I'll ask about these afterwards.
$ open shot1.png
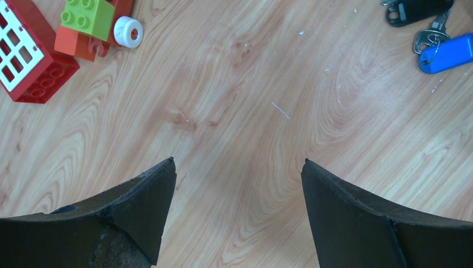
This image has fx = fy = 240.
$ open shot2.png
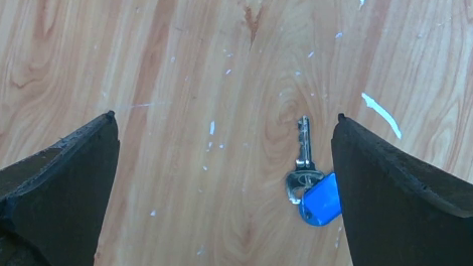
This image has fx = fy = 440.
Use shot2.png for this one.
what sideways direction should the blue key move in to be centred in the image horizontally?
left
